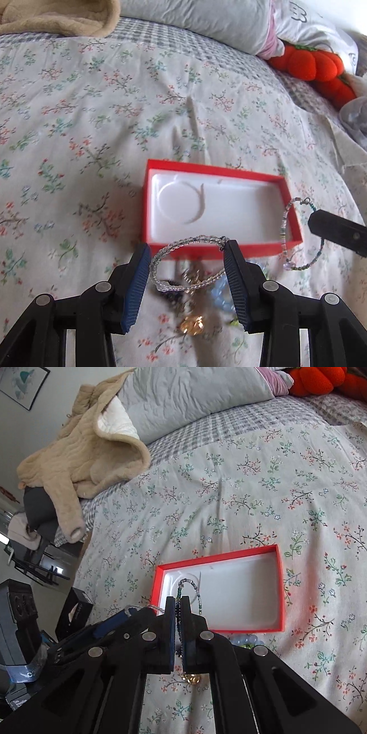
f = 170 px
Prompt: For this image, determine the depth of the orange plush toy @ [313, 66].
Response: 60.7 cm

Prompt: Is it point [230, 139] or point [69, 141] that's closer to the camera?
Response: point [69, 141]

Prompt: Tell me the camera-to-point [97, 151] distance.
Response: 26.4 cm

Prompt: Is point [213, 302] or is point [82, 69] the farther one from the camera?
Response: point [82, 69]

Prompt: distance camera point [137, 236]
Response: 22.5 cm

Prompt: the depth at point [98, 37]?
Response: 35.1 cm

